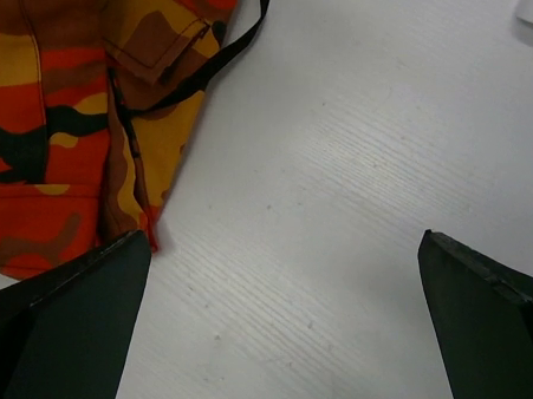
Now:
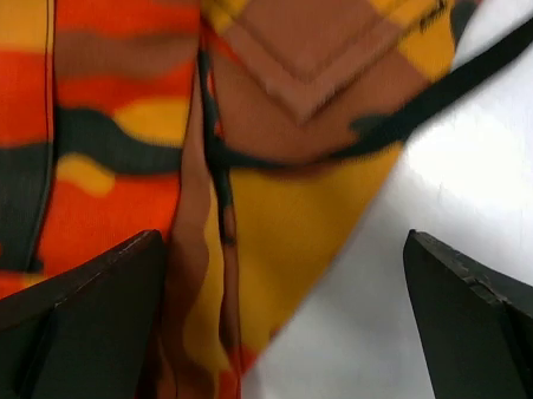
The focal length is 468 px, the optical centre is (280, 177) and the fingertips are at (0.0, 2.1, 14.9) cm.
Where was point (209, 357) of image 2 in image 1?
[131, 208]
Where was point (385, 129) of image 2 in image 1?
[192, 82]
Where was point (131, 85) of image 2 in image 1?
[77, 90]
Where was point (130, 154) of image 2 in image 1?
[84, 124]
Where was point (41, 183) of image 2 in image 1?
[42, 148]
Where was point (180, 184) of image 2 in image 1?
[109, 134]
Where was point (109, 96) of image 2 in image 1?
[67, 97]
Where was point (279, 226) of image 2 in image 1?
[157, 141]
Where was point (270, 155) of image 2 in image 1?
[145, 107]
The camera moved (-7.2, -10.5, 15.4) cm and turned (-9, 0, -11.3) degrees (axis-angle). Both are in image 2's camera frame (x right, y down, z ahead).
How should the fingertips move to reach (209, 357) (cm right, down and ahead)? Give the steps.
In image 1: (131, 208)
Lens distortion: small
Corrected for the turn = (131, 208) rotated by (9, 0, 11.3) degrees = (134, 105)
Shift in y = 105 - 357 = -252 px
Pixels from centre = 105 - 177 = -72 px
Depth = (focal length * move down - pixels from centre * move ahead) / shift = (468 * (-10.5) - (-72) * 15.4) / (-252) = (-4914 - (-1108.8)) / (-252) = -3805.2 / (-252) = 15.1 cm
Right of the camera = (x - centre x) * depth / focal length = (209 - 280) * 15.1 / 468 = -2.3 cm
Down from the camera = (y - centre y) * depth / focal length = (357 - 177) * 15.1 / 468 = 5.8 cm
From the fingertips = (right, down, depth) - fingertips = (-2.3, 5.8, 15.1) - (0.0, 2.1, 14.9) = (-2.3, 3.7, 0.2) cm
If I closed now, would that point be between the fingertips? no
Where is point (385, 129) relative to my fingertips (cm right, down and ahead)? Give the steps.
In image 1: (192, 82)
Lens distortion: small
Corrected for the turn = (192, 82) rotated by (9, 0, 11.3) degrees = (216, -14)
Shift in x = 216 - 385 = -169 px
Pixels from centre = 216 - 280 = -64 px
Depth = (focal length * move right - pixels from centre * move ahead) / shift = (468 * (-7.2) - (-64) * 15.4) / (-169) = (-3369.6 - (-985.6)) / (-169) = -2384 / (-169) = 14.1 cm
Right of the camera = (x - centre x) * depth / focal length = (385 - 280) * 14.1 / 468 = 3.2 cm
Down from the camera = (y - centre y) * depth / focal length = (129 - 177) * 14.1 / 468 = -1.4 cm
From the fingertips = (right, down, depth) - fingertips = (3.2, -1.4, 14.1) - (0.0, 2.1, 14.9) = (3.2, -3.5, -0.8) cm
If I closed now, would that point be between the fingertips? no
